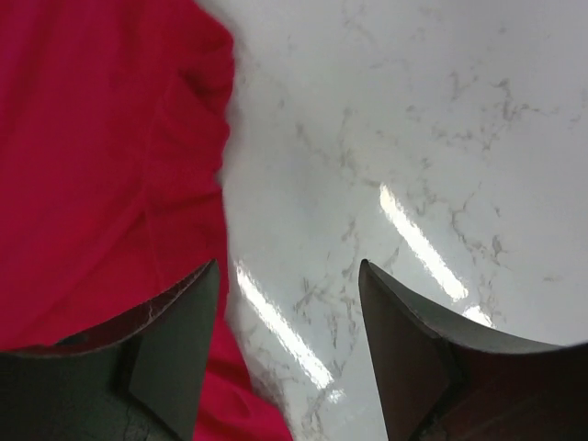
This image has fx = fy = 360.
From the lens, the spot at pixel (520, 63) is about 21.0 centimeters away.
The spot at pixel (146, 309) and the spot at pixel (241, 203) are 15.3 centimeters apart.
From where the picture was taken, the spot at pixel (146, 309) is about 9.6 centimeters away.
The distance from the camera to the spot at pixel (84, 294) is 26.5 centimeters.
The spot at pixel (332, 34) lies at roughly 22.1 centimeters from the camera.
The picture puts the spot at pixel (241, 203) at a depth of 24.4 centimeters.
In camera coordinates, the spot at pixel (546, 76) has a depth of 21.0 centimeters.
